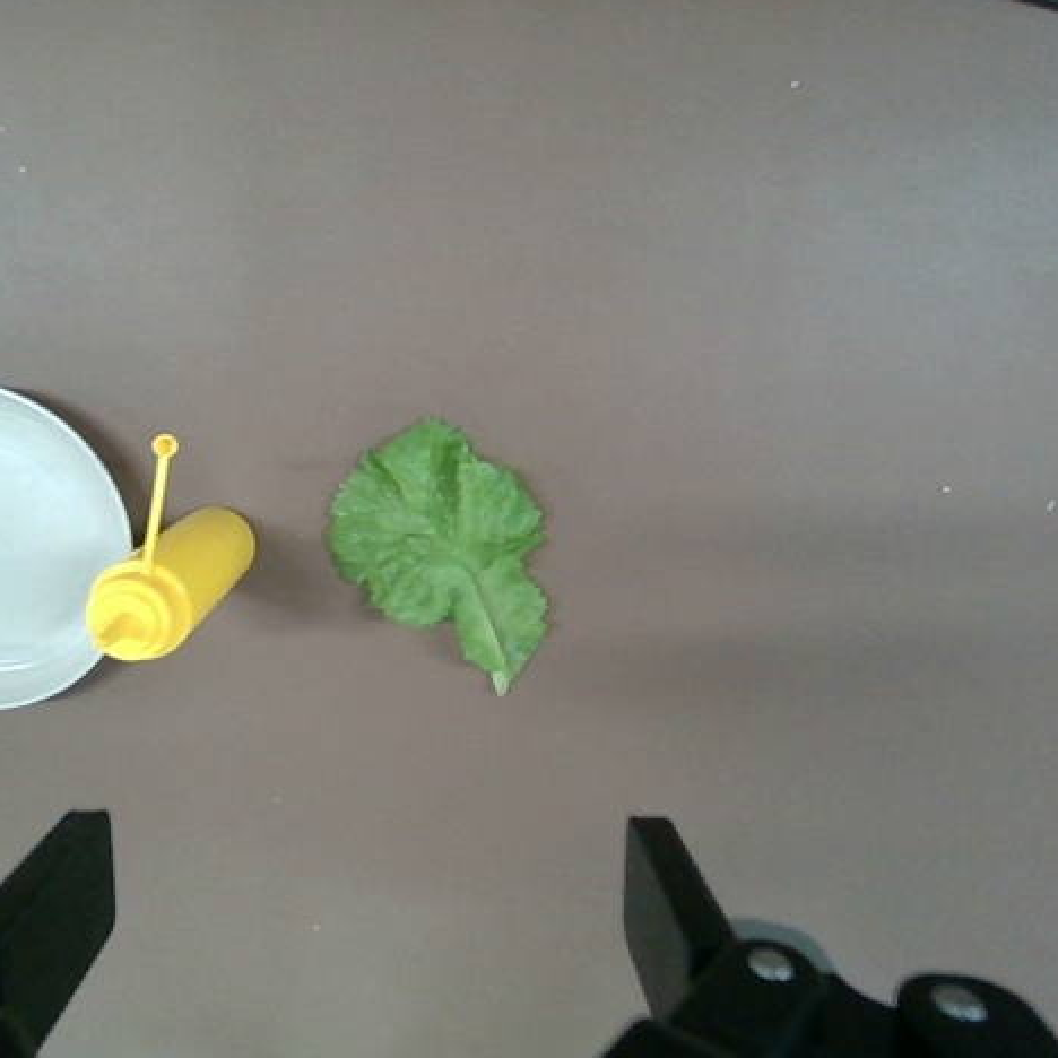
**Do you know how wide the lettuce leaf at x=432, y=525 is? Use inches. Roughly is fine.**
6

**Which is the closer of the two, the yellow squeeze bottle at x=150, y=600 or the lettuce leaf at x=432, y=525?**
yellow squeeze bottle

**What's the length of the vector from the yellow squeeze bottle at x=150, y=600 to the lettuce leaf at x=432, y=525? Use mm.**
184

